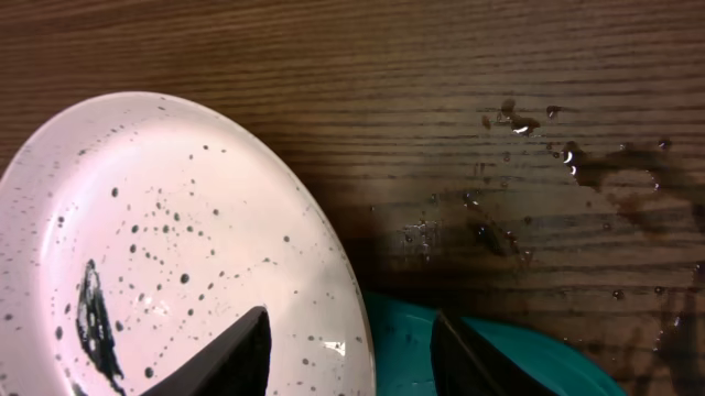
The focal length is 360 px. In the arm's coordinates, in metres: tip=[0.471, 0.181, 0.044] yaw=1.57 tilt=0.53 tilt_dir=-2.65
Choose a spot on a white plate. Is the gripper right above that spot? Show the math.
White plate: pixel (138, 160)
Going straight down, the gripper lands at: (383, 286)
Error right in the image ~ -0.107 m
Error up in the image ~ 0.052 m
Image right, in the arm's axes = (cos(yaw), sin(yaw)) = (cos(1.57), sin(1.57)) = (0.001, 1.000)
Image up, in the arm's axes = (-sin(yaw), cos(yaw)) = (-1.000, 0.001)
Move = error right * image right + error up * image up = -0.107 * (0.001, 1.000) + 0.052 * (-1.000, 0.001) = (-0.052, -0.107) m
Target = tip + move = (0.471, 0.181) + (-0.052, -0.107) = (0.419, 0.074) m
Length of the move = sqrt((-0.052)**2 + (-0.107)**2) = 0.119 m
Lined up (within 0.02 m)? 0.119 >= 0.02, so no
